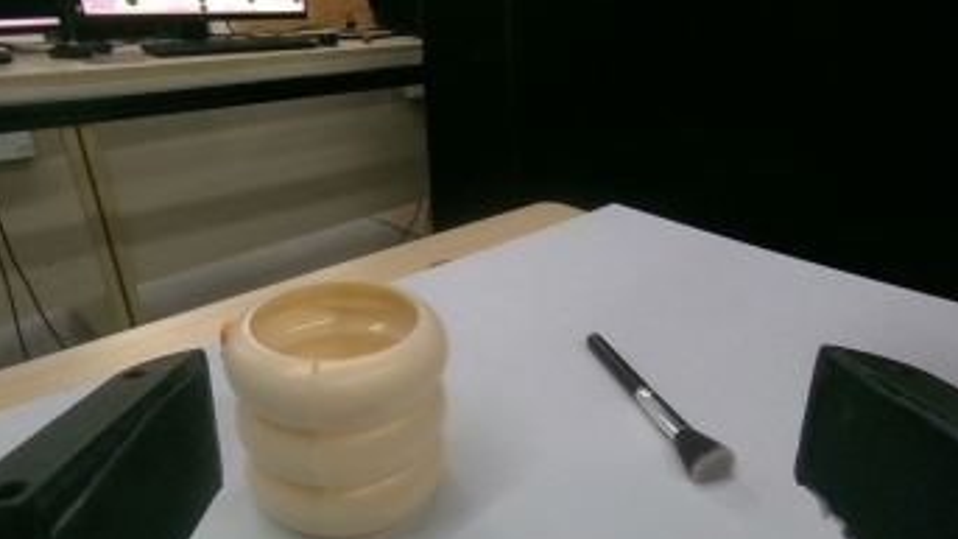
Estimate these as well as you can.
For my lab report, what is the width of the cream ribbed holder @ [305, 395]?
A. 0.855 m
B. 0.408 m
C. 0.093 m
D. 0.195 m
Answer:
C. 0.093 m
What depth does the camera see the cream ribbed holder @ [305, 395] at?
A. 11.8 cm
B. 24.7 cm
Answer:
B. 24.7 cm
